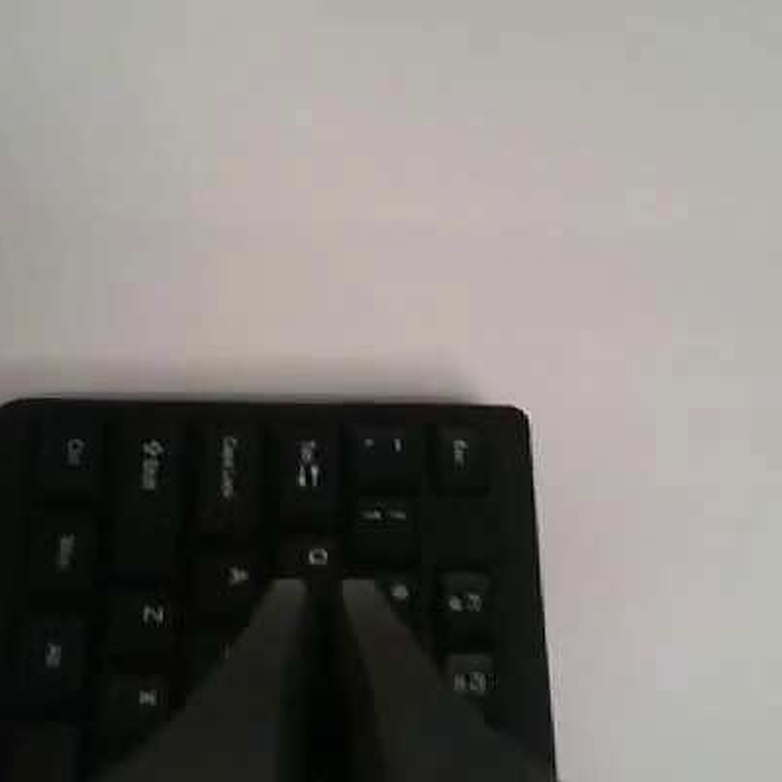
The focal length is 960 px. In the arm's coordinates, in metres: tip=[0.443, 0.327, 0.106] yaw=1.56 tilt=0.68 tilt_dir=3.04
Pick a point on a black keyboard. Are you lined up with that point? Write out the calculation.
Black keyboard: at (122, 534)
Spot straight below the gripper: (268, 724)
Offset right in the image ≈ -0.036 m
Offset up in the image ≈ 0.042 m
Image right, in the arm's axes = (cos(yaw), sin(yaw)) = (cos(1.56), sin(1.56)) = (0.011, 1.000)
Image up, in the arm's axes = (-sin(yaw), cos(yaw)) = (-1.000, 0.011)
Move = offset right × image right + offset up × image up = -0.036 × (0.011, 1.000) + 0.042 × (-1.000, 0.011) = (-0.042, -0.036) m
New position = tip + move = (0.443, 0.327) + (-0.042, -0.036) = (0.401, 0.291) m
Length of the move = √((-0.042)² + (-0.036)²) = 0.055 m
Lined up (within 0.02 m)? 0.055 ≥ 0.02, so no
